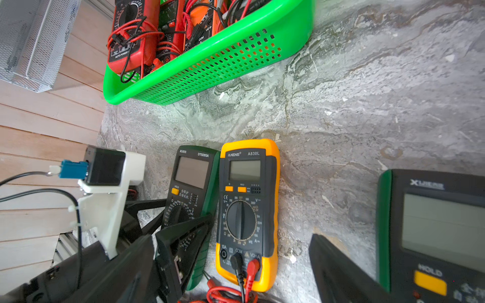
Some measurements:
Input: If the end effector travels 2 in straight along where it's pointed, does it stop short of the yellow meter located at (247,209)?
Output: yes
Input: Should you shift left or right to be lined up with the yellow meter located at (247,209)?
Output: right
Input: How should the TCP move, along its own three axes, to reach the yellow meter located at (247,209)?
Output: 0.6 in to the right / 1.8 in down / 2.8 in forward
